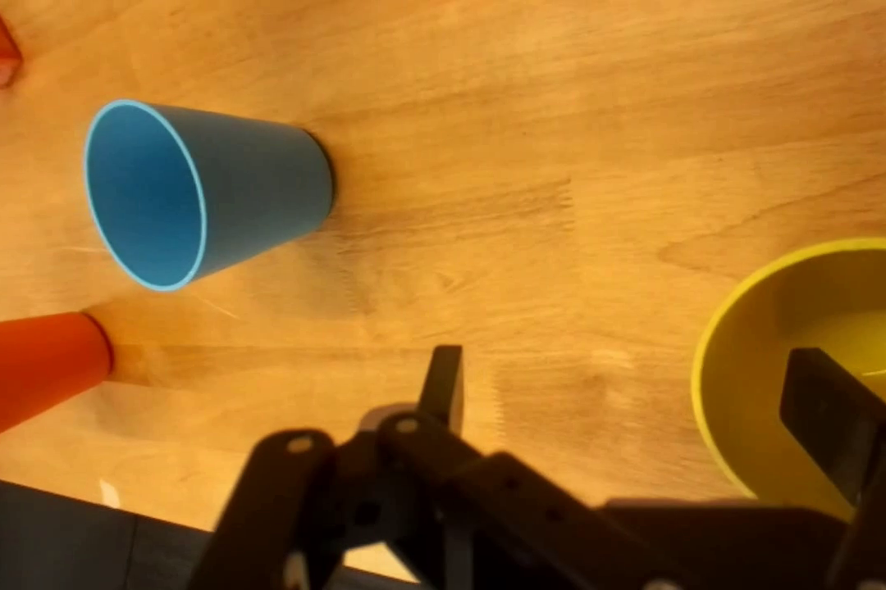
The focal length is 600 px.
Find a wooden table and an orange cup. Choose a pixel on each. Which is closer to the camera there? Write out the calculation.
Wooden table: pixel (490, 123), depth ~ 25.7 cm
Orange cup: pixel (47, 365), depth ~ 40.4 cm
Depths: 25.7 < 40.4
Closer: wooden table
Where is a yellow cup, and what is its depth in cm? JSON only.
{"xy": [870, 306], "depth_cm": 20.5}
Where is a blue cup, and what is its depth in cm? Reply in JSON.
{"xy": [257, 184], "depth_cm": 25.4}
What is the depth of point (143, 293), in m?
0.408
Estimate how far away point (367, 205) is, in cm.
29.9
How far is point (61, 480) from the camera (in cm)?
54.4
